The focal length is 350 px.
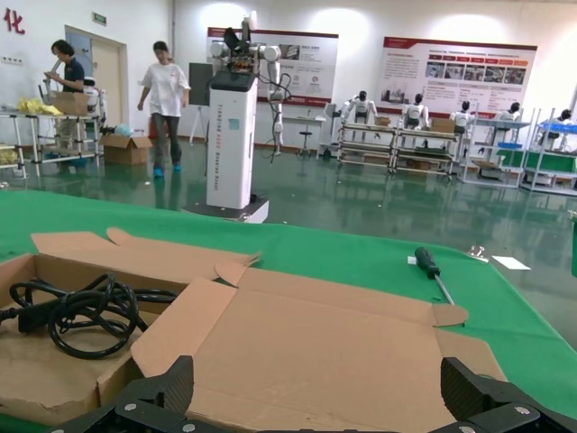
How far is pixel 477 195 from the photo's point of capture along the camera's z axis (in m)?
4.970

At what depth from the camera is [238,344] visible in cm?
36.4

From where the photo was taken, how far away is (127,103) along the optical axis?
6175 millimetres

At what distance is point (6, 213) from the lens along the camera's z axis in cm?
75.9

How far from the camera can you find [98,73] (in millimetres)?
5660

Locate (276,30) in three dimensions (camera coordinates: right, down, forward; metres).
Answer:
(-0.253, -3.362, 6.265)

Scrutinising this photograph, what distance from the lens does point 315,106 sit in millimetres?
6471

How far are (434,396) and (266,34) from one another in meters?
6.910

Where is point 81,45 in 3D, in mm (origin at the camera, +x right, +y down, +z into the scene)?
(-3191, -2644, 5334)

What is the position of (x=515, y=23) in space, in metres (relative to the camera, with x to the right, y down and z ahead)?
(3.618, -3.135, 5.619)

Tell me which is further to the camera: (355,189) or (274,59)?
(355,189)

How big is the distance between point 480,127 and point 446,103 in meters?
0.711

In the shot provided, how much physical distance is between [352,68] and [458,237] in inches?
162.71

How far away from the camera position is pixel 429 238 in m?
3.179

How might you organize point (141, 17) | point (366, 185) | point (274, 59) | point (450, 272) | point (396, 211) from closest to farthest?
point (450, 272) < point (274, 59) < point (396, 211) < point (366, 185) < point (141, 17)

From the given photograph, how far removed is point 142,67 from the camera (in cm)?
630.3

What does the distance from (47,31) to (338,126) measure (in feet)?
15.026

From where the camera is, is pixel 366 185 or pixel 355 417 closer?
pixel 355 417

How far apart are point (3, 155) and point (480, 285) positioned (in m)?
4.850

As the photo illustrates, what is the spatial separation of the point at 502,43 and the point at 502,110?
105.8 centimetres

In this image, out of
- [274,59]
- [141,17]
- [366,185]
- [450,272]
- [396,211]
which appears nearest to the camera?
[450,272]

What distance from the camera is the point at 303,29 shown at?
6188 mm
